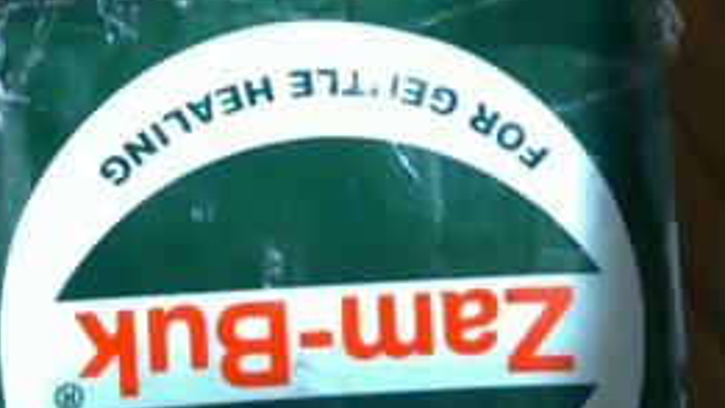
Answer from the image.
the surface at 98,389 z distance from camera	7.0 centimetres
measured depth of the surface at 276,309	7.2 centimetres
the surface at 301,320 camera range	7.2 centimetres
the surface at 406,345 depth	7.2 centimetres
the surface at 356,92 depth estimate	7.3 centimetres
